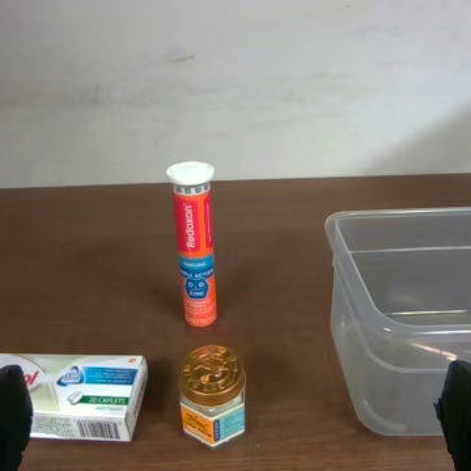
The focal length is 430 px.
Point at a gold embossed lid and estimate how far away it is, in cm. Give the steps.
Location: (213, 380)
Edge pixels: (181, 376), (245, 376)
Apparent span = 245 - 181 = 64 px
Real span ≈ 3.8 cm
Depth = focal length · real span / apparent span = 430 · 3.8 / 64 = 25.5 cm
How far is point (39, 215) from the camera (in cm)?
54.0
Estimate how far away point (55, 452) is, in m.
0.259
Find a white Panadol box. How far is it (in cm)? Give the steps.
Location: (85, 387)
Edge pixels: (47, 437), (49, 355)
Apparent span = √((49 - 47)² + (437 - 355)²) = 82 px
Real span ≈ 5.3 cm
Depth = focal length · real span / apparent span = 430 · 5.3 / 82 = 27.8 cm
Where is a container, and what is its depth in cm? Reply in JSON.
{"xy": [190, 174], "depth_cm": 29.1}
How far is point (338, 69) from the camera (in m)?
0.559
